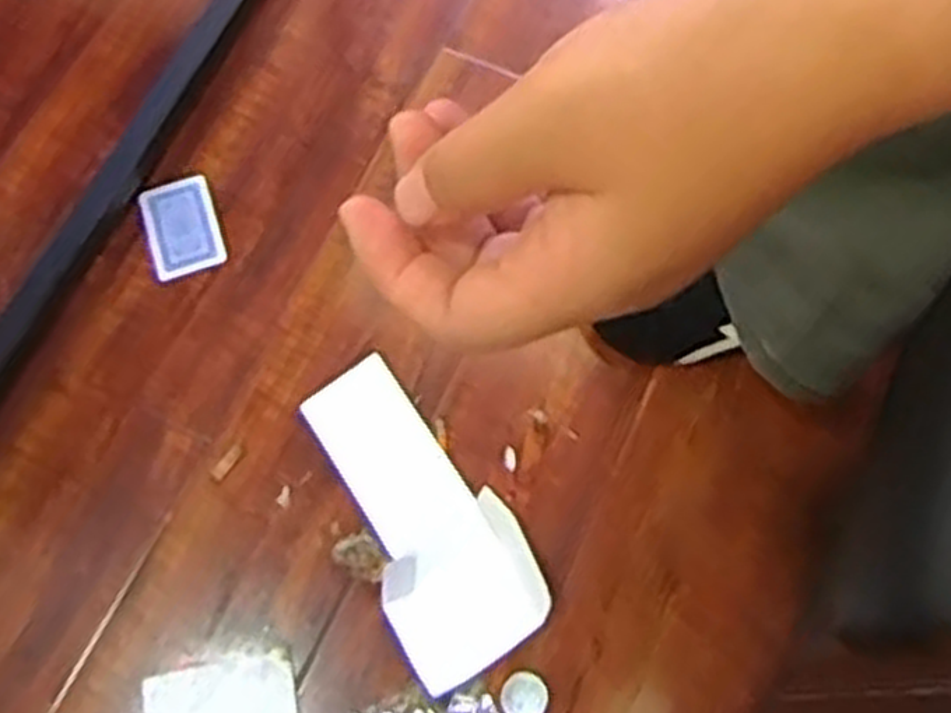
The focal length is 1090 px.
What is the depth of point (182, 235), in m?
0.90
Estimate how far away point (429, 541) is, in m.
0.79
